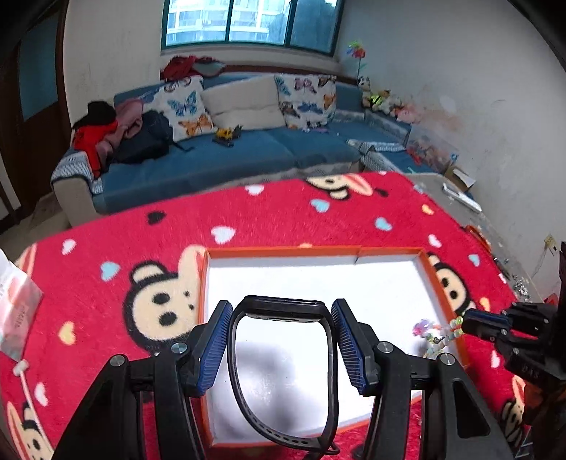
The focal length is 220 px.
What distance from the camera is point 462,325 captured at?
15.8 centimetres

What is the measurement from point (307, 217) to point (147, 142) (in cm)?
108.3

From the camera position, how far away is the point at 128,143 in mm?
944

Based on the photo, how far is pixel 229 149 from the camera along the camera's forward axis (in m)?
1.18

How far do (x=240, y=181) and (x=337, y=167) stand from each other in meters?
0.66

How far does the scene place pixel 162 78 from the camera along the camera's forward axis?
3.990ft

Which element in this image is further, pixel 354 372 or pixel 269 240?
pixel 269 240

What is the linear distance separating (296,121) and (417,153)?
40.75 inches

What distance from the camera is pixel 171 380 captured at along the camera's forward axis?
53 mm

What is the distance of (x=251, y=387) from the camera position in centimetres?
16.8

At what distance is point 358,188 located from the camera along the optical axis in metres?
0.43

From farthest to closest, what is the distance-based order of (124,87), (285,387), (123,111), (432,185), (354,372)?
(124,87) > (123,111) > (432,185) > (285,387) > (354,372)

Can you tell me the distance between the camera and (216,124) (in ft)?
4.51

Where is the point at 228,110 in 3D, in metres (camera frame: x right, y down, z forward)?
(-0.385, -0.859, 1.390)

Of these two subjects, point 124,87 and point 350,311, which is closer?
point 350,311

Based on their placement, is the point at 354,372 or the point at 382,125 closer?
the point at 354,372

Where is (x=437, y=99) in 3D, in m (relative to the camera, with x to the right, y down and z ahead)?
(1.392, -1.221, 1.405)

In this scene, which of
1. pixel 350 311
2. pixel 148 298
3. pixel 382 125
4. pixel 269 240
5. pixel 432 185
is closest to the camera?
pixel 350 311

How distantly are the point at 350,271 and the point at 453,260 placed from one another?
0.783ft

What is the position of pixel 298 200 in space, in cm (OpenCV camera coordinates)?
(2.6, -5.0, 37.4)

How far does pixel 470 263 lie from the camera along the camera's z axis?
329 mm

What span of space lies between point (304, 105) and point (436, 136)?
116.8 cm
